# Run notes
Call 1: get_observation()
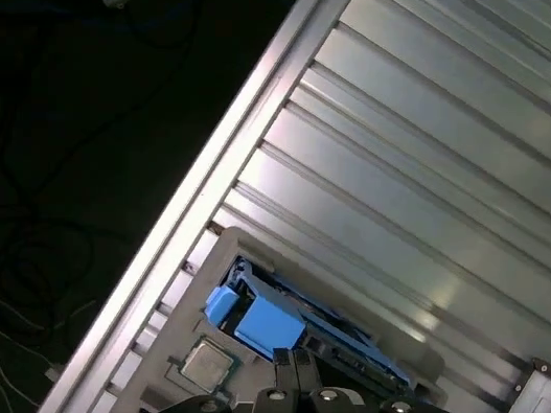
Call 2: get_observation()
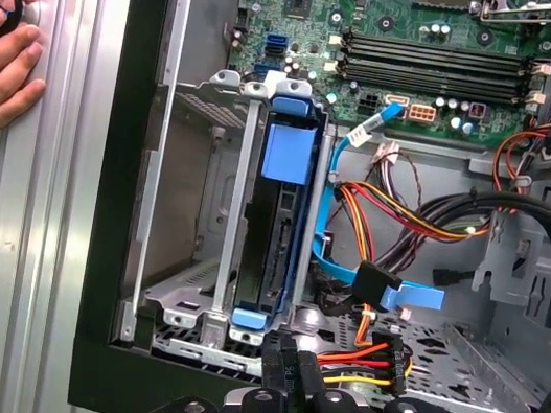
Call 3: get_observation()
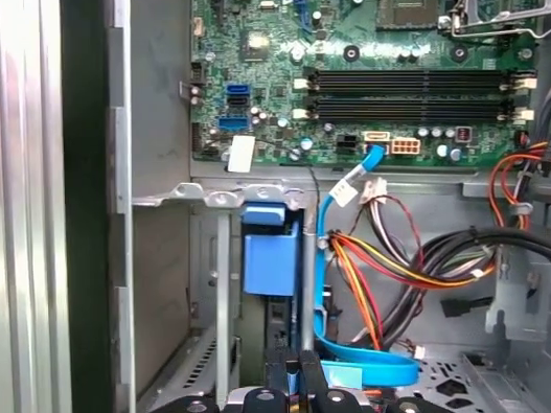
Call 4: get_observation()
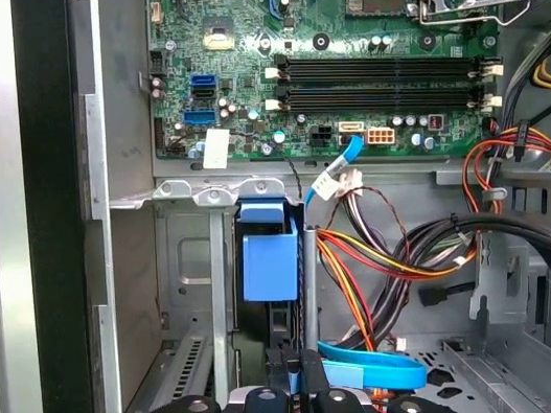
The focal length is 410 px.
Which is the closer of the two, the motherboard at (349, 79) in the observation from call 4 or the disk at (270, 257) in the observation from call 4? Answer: the disk
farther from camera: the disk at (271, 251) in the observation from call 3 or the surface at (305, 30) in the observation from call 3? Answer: the surface at (305, 30) in the observation from call 3
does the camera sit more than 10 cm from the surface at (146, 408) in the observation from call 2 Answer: yes
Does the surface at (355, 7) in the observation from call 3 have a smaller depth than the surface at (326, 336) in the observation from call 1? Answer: no
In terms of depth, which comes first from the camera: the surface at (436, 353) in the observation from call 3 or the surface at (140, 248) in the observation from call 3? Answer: the surface at (140, 248) in the observation from call 3
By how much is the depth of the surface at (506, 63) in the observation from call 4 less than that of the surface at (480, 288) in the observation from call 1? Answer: 5 cm
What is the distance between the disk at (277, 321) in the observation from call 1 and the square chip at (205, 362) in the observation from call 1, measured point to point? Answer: 16 cm
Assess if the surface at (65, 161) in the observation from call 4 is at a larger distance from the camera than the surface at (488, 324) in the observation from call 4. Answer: no
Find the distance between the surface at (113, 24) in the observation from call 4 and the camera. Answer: 23 cm
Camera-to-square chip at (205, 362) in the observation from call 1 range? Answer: 32 cm
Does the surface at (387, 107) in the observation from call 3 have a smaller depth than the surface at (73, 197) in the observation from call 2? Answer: yes
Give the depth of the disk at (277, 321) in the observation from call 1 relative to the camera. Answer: 19 cm
